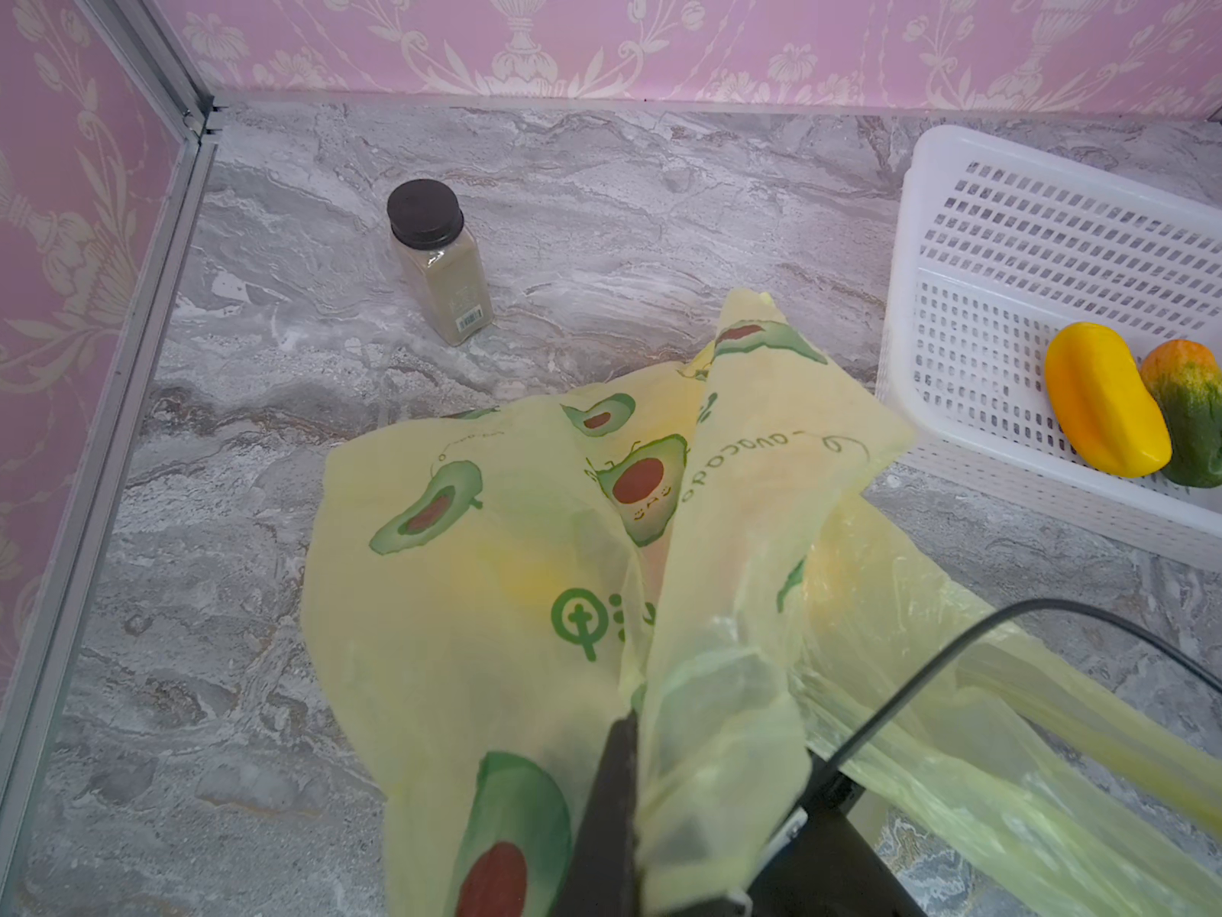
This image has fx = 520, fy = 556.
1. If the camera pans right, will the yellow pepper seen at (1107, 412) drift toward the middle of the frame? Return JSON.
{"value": "yes"}
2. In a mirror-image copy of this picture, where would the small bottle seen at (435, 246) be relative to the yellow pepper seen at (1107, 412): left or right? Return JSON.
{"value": "right"}
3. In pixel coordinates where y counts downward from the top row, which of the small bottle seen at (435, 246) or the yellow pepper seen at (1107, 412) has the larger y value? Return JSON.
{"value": "the yellow pepper"}
